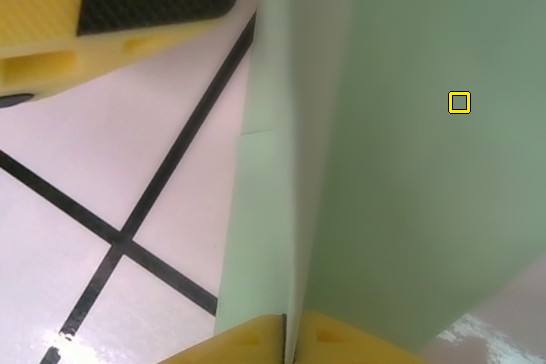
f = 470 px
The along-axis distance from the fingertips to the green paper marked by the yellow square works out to 4 cm.
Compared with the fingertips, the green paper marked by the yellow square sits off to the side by 4 cm right.
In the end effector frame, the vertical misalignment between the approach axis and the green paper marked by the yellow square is 4 cm up.
